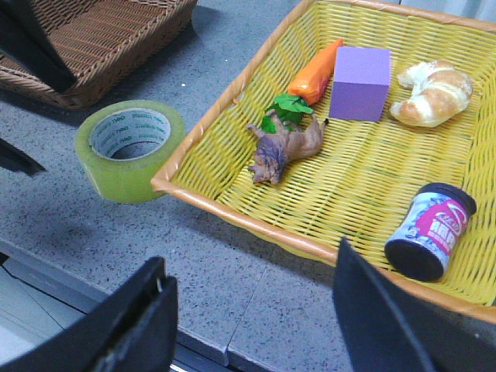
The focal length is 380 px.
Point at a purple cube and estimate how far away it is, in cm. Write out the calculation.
Location: (362, 71)
Edge pixels: (357, 119), (365, 48)
Span in the image = √((365 - 357)² + (119 - 48)²) = 71 px
Actual span ≈ 8.1 cm
Distance = focal length × actual span / span in the image = 380 × 8.1 / 71 = 43.4 cm
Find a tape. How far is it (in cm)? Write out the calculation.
Location: (129, 137)
Edge pixels: (106, 198), (144, 99)
Span in the image = √((144 - 106)² + (198 - 99)²) = 106 px
Actual span ≈ 11.7 cm
Distance = focal length × actual span / span in the image = 380 × 11.7 / 106 = 41.9 cm
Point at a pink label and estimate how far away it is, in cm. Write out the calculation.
Location: (443, 222)
Edge pixels: (427, 210), (460, 234)
Span in the image = √((460 - 427)² + (234 - 210)²) = 41 px
Actual span ≈ 3.2 cm
Distance = focal length × actual span / span in the image = 380 × 3.2 / 41 = 29.7 cm
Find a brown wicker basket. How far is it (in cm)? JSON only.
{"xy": [102, 38], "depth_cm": 59.2}
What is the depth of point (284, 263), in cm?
34.7
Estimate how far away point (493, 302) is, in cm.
27.2
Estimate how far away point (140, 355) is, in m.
0.09
